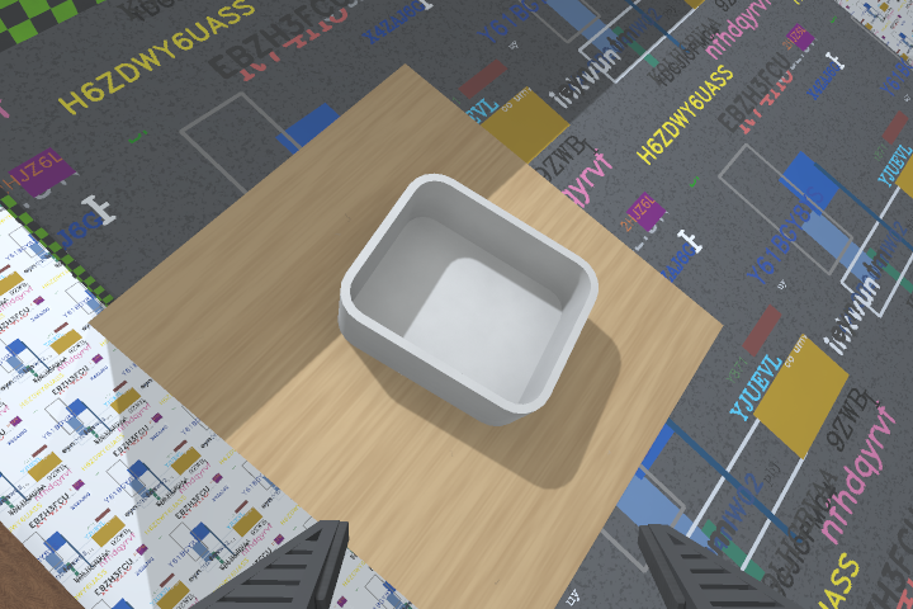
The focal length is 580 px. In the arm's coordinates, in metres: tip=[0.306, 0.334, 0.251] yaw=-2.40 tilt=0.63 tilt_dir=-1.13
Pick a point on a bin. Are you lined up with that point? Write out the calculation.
Bin: at (467, 301)
Spot straight below the gripper: (380, 520)
Offset right in the picture ≈ 0.061 m
Offset up in the picture ≈ 0.170 m
Picture right, in the arm's axes = (cos(yaw), sin(yaw)) = (cos(-2.40), sin(-2.40)) = (-0.737, -0.675)
Picture up, in the arm's axes = (-sin(yaw), cos(yaw)) = (0.675, -0.737)
Move = offset right · picture right + offset up · picture up = 0.061 · (-0.737, -0.675) + 0.170 · (0.675, -0.737) = (0.070, -0.166) m
New position = tip + move = (0.306, 0.334) + (0.070, -0.166) = (0.376, 0.168) m
Distance to move = √(0.070² + (-0.166)²) = 0.180 m
Lined up (within 0.02 m)? 0.180 ≥ 0.02, so no
